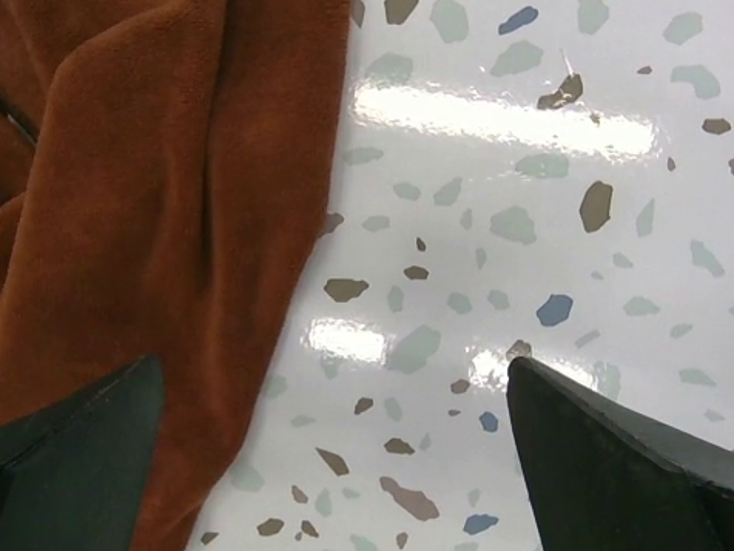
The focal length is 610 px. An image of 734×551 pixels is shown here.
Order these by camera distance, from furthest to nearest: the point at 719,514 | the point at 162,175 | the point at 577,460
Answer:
the point at 162,175
the point at 577,460
the point at 719,514

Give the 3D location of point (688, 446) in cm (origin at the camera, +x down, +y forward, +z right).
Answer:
(2.6, 9.3, 4.9)

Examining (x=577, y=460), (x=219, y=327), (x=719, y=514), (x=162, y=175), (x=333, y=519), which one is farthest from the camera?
(x=333, y=519)

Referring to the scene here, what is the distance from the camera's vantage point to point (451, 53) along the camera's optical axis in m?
0.250

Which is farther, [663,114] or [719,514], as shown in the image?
[663,114]

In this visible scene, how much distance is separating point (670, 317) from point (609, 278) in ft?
0.097

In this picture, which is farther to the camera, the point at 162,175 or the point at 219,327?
the point at 219,327

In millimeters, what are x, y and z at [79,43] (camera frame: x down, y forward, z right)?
(-92, 239, -115)

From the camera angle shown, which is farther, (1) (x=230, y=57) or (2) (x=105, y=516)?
(1) (x=230, y=57)

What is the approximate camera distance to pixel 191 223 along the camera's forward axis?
0.810ft

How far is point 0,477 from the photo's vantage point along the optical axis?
0.245 ft

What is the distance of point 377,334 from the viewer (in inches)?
10.57

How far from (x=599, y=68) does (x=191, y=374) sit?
0.695 feet

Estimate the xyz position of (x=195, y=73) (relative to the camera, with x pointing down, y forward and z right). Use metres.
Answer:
(-0.077, 0.231, -0.066)

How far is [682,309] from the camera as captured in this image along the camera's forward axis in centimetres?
25.5

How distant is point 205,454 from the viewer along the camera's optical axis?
267 millimetres

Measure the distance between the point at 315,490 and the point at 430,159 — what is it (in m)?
0.160

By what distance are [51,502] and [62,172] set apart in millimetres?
175

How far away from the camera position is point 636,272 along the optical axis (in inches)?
10.04

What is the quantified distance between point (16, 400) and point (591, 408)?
224 millimetres

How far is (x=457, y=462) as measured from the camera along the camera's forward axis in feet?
0.896

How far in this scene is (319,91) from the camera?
0.245 metres

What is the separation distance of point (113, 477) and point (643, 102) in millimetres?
233
